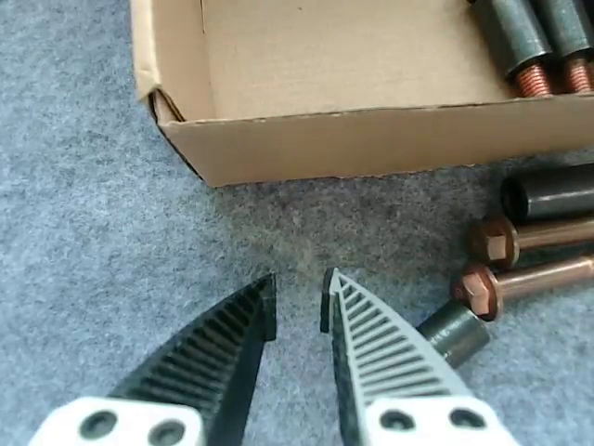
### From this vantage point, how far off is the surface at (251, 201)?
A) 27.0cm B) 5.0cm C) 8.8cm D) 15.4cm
D

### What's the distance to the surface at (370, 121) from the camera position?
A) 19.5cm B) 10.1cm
B

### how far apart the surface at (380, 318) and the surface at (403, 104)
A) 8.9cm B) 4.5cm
A

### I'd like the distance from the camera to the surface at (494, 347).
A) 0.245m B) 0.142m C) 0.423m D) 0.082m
B

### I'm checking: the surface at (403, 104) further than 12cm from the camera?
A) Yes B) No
A

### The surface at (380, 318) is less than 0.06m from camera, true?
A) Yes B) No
B

